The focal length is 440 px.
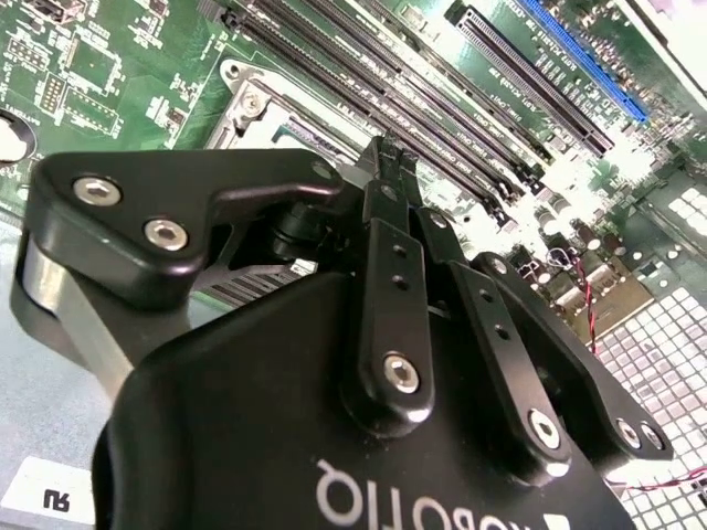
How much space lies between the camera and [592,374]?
0.10m

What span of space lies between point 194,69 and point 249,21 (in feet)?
0.10

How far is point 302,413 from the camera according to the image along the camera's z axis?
0.208 ft

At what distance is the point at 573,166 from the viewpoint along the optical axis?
0.661 ft

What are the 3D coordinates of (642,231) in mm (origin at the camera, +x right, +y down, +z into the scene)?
(146, -16, 217)

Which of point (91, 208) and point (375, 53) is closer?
point (91, 208)

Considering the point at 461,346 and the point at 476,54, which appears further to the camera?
the point at 476,54

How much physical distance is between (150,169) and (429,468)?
73mm

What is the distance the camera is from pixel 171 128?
18.4 centimetres

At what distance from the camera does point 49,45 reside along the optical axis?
163 millimetres

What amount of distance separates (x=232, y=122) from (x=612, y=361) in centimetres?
20.6

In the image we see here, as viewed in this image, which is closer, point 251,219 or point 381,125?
point 251,219

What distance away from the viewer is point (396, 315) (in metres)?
0.08

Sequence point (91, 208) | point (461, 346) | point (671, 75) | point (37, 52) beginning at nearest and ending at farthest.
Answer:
point (91, 208) → point (461, 346) → point (671, 75) → point (37, 52)

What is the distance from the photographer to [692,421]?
0.564ft

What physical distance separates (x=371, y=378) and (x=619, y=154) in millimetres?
191

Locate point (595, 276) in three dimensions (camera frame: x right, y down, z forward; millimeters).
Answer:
(126, 7, 223)

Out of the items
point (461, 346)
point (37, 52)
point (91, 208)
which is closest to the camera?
point (91, 208)

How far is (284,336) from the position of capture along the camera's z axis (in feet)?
0.24

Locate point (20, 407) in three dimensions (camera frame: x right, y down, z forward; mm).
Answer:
(-121, 53, 158)

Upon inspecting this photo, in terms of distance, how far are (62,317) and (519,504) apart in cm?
8.4

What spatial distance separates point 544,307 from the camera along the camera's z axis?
0.12 m

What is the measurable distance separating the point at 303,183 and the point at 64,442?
0.14m
